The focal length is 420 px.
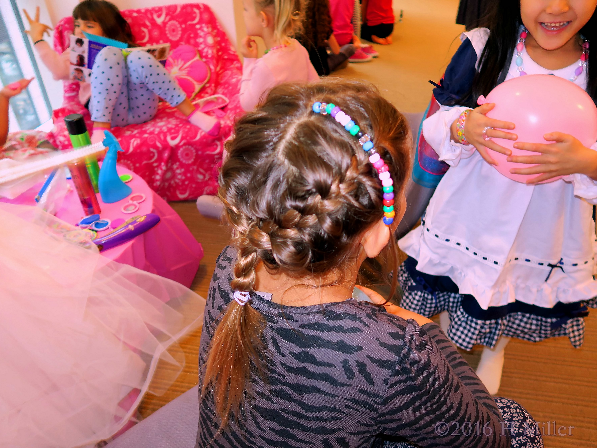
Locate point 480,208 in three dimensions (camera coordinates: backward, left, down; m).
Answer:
(-1.09, -0.47, -0.04)

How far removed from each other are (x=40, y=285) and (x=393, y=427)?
0.89m

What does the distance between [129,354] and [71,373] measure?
0.15m

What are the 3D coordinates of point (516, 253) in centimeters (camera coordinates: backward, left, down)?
(-110, -57, 8)

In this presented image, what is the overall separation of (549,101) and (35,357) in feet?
4.06

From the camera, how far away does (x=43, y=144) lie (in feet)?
7.24

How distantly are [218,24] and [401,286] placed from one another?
2160mm

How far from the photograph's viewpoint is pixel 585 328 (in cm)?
165

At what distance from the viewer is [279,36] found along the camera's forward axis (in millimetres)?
1944

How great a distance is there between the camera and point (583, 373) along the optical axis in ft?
4.95

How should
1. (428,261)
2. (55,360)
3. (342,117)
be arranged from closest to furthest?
(342,117) < (55,360) < (428,261)

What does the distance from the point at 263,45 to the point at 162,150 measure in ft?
4.23

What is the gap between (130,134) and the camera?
7.40 ft

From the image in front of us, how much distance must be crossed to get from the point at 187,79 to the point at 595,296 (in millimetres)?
2338

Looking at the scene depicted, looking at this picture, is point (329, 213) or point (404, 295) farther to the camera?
point (404, 295)

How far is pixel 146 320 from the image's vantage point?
3.97 ft

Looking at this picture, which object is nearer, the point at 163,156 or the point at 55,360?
the point at 55,360

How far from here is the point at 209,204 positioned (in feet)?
6.96

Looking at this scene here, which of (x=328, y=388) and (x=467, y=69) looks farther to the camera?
(x=467, y=69)

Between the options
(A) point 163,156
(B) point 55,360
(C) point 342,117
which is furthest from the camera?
(A) point 163,156

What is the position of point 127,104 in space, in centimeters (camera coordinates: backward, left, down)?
(-233, 93, -65)

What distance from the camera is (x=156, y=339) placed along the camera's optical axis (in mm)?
1216

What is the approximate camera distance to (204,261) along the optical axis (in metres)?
2.03
